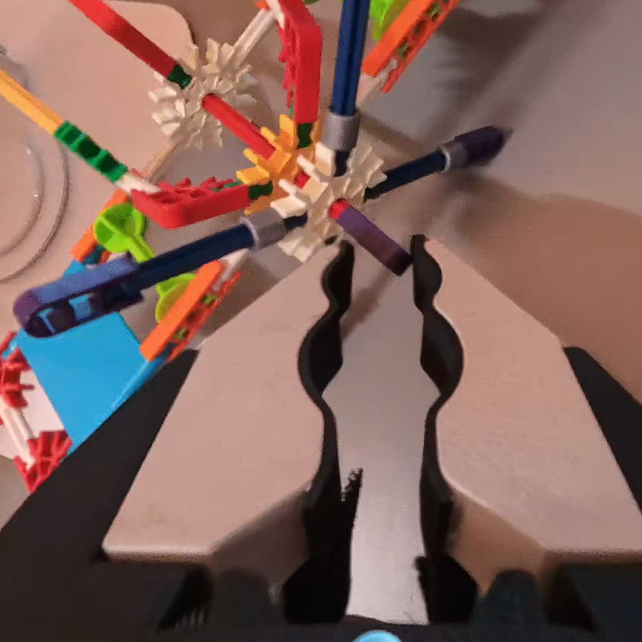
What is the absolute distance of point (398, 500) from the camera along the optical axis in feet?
0.629

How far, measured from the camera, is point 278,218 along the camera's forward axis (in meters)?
0.139

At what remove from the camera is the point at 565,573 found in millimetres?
59

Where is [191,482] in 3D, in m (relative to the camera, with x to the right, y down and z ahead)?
(-0.017, 0.021, 0.074)

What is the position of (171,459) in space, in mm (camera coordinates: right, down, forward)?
(-20, 19, 78)

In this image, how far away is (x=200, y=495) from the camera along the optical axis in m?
0.073

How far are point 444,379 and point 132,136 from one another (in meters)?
0.220

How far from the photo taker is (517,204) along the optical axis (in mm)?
185

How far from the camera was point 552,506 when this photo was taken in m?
0.066

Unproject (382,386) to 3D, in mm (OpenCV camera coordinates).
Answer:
(25, 24, 199)

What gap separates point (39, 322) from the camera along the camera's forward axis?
11.5 cm

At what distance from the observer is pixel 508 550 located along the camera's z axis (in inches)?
2.51

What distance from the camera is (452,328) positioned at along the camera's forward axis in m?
0.097
